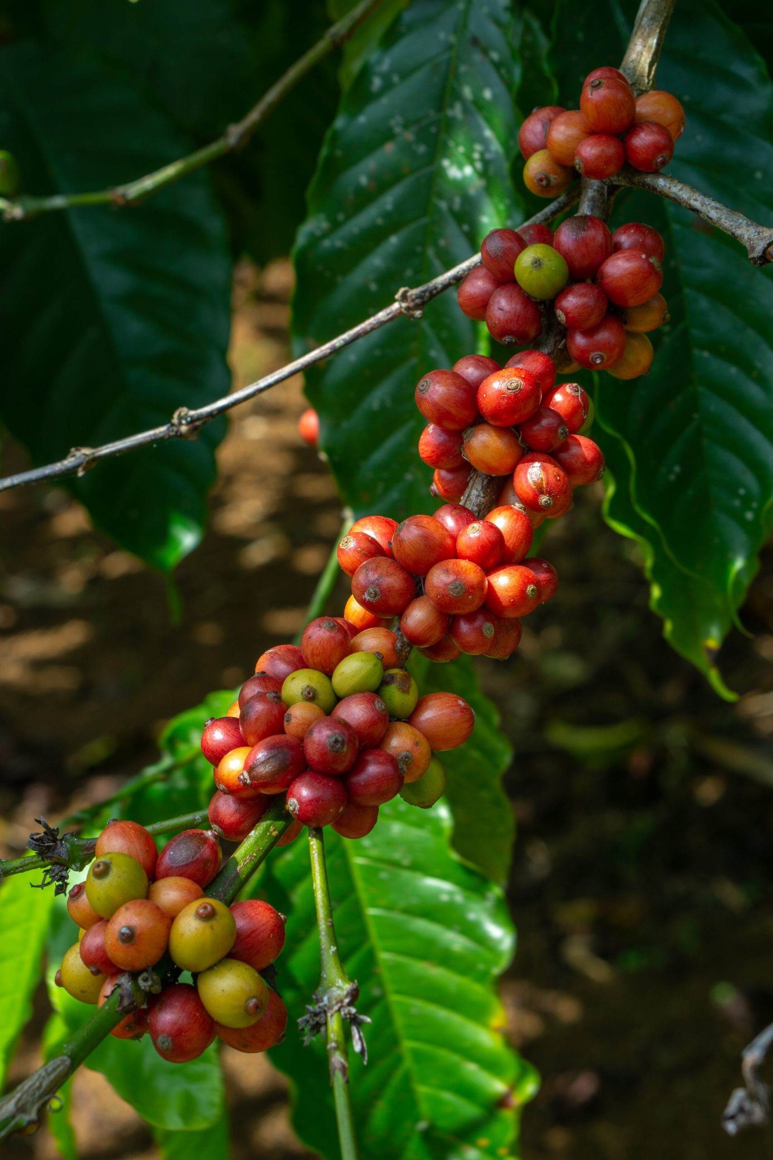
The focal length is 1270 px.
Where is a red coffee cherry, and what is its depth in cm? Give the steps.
Location: (180, 1023)
Opposite edges: (173, 985), (187, 1061)
Apparent size = √((187 − 173)² + (1061 − 985)²) = 77 px
Real size ≈ 1.4 cm
Distance from the camera = focal length × real size / apparent size = 1270 × 1.4 / 77 = 23.1 cm
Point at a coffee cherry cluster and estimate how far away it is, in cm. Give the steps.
Location: (332, 730)
Opposite edges: (211, 802), (415, 683)
Apparent size = √((415 − 211)² + (802 − 683)²) = 236 px
Real size ≈ 4.7 cm
Distance from the camera = focal length × real size / apparent size = 1270 × 4.7 / 236 = 25.3 cm
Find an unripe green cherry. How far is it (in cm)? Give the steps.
Location: (233, 993)
Opposite edges: (202, 971), (261, 1014)
Apparent size = √((261 − 202)² + (1014 − 971)²) = 73 px
Real size ≈ 1.3 cm
Distance from the camera = focal length × real size / apparent size = 1270 × 1.3 / 73 = 22.6 cm
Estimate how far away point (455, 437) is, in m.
0.29
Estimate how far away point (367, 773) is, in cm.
24.9
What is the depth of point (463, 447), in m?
0.29
